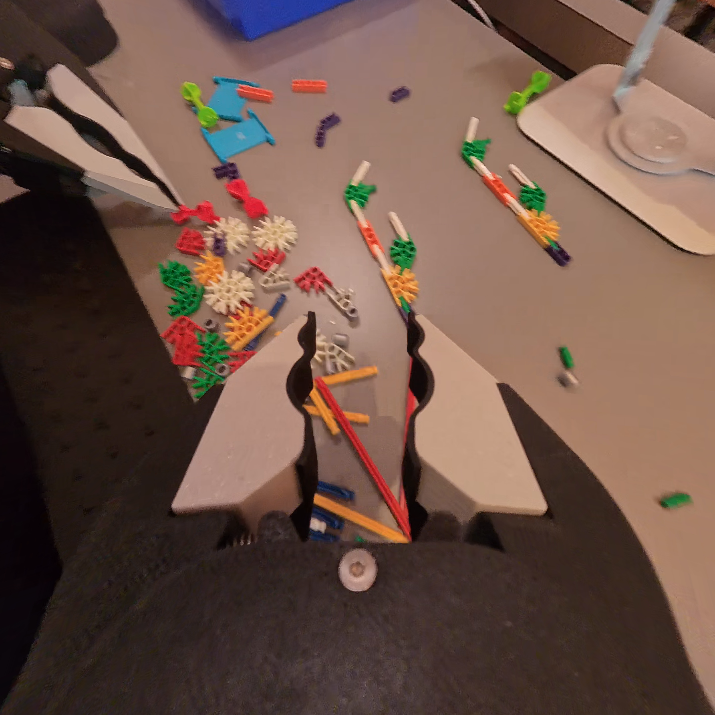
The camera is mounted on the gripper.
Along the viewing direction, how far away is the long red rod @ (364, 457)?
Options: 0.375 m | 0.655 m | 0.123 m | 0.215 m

0.215 m

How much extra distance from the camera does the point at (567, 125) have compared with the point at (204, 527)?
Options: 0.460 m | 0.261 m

0.261 m

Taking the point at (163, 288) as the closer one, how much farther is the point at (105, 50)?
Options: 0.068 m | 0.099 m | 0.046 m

0.099 m

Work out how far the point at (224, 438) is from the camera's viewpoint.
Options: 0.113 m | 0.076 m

0.076 m

